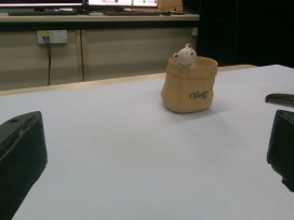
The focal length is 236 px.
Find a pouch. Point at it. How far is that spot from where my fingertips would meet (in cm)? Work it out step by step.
Where the fingertips would meet: pixel (153, 120), depth ≈ 11.4 cm
Pouch: pixel (188, 85), depth ≈ 35.5 cm
Forward = object depth - fingertip depth = 35.5 - 11.4 = 24.1 cm
Right of the fingertips ≈ 7.4 cm
Down from the fingertips ≈ -3.6 cm
Straight-line distance = √(forward² + right² + down²) = √(24.1² + 7.4² + (-3.6)²) = 25.5 cm
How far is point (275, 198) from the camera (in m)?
0.218
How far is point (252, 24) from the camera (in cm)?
121.2
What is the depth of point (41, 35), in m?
1.353
